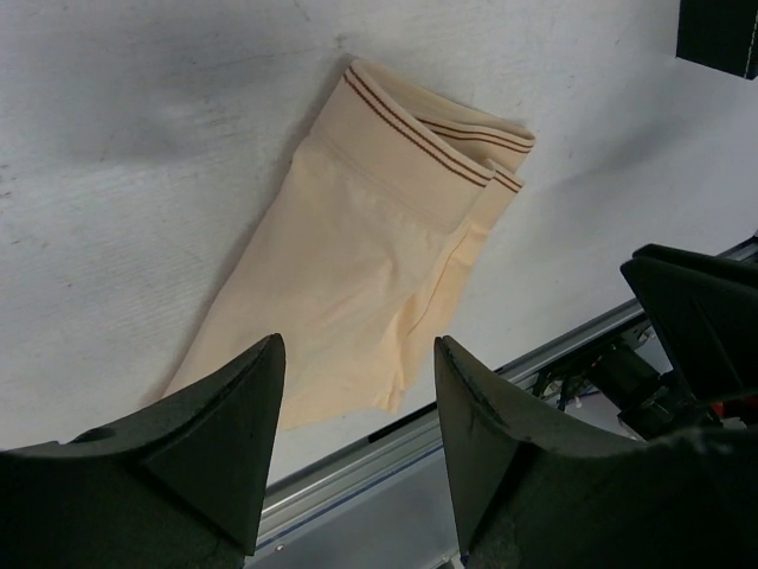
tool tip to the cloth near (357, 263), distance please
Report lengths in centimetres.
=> 7.6
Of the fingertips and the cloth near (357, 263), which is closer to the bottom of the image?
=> the fingertips
